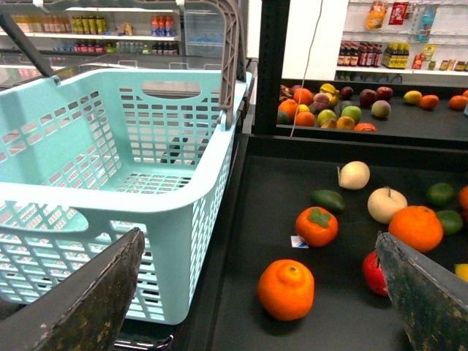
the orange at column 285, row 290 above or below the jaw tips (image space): Below.
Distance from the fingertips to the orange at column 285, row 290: 38 centimetres.
